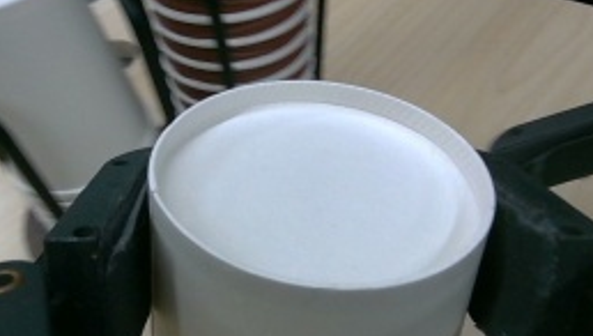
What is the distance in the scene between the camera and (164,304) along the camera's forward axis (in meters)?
0.082

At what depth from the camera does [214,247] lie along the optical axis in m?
0.075

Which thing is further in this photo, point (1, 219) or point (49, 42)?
point (1, 219)

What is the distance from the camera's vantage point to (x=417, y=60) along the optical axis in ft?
1.154

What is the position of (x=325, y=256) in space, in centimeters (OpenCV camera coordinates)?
(0.4, 1.3, 7.6)

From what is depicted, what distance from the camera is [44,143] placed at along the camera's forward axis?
7.81 inches

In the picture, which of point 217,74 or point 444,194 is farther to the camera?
point 217,74

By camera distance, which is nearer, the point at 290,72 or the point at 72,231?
the point at 72,231

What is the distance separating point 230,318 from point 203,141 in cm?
3.4

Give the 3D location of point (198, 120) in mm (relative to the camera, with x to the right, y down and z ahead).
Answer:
(-18, -9, 93)

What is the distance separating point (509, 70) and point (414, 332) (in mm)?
306

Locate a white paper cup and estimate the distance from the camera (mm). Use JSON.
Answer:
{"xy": [316, 215], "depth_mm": 82}

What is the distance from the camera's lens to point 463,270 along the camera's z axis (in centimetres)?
7.5

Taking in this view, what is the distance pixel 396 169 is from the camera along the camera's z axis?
91 millimetres

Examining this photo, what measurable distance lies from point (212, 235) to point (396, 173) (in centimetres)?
3.5

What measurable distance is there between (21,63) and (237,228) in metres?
0.141

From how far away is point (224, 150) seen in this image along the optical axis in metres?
0.091

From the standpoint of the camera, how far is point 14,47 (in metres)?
0.170
